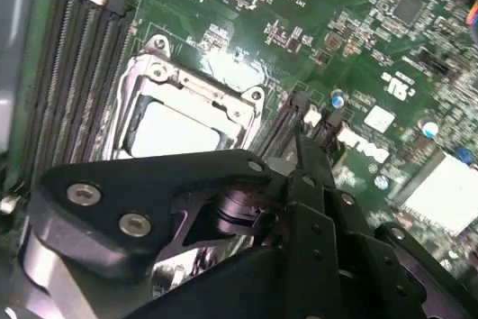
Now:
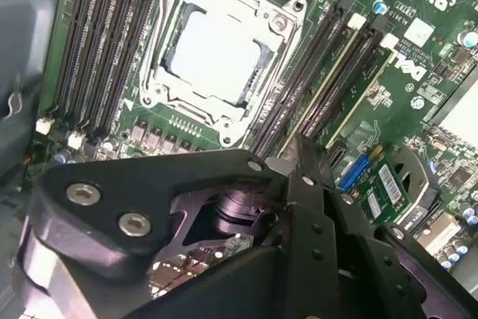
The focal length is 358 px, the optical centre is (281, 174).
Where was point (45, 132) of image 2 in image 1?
[10, 210]
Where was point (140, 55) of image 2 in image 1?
[102, 137]
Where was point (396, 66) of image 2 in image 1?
[358, 149]
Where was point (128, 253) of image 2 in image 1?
on the gripper
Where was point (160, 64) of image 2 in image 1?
[122, 147]
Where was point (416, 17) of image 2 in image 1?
[375, 105]
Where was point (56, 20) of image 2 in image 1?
[17, 106]
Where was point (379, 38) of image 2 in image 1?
[337, 129]
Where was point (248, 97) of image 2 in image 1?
hidden
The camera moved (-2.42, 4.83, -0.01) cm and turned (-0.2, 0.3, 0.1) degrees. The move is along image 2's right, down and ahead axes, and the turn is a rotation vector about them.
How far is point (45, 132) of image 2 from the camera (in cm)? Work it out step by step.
In image 1: (10, 210)
Lens distortion: small
With the camera's turn undone = (10, 210) rotated by (0.2, -0.3, -0.1) degrees = (7, 209)
Disparity in y = 209 - 132 = 77 px
Pixels from centre = 209 - 174 = 35 px
Depth = (focal length * move down - pixels from centre * move ahead) / disparity = (358 * 4.83 - 35 * (-0.01)) / 77 = (1729.14 - (-0.35)) / 77 = 1729.49 / 77 = 22.5 cm
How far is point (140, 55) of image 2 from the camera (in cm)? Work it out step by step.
In image 1: (102, 137)
Lens distortion: small
With the camera's turn undone = (102, 137) rotated by (0.2, -0.3, -0.1) degrees = (100, 136)
Disparity in y = 136 - 55 = 81 px
Pixels from centre = 136 - 174 = -38 px
Depth = (focal length * move down - pixels from centre * move ahead) / disparity = (358 * 4.83 - (-38) * (-0.01)) / 81 = (1729.14 - 0.38) / 81 = 1728.76 / 81 = 21.3 cm
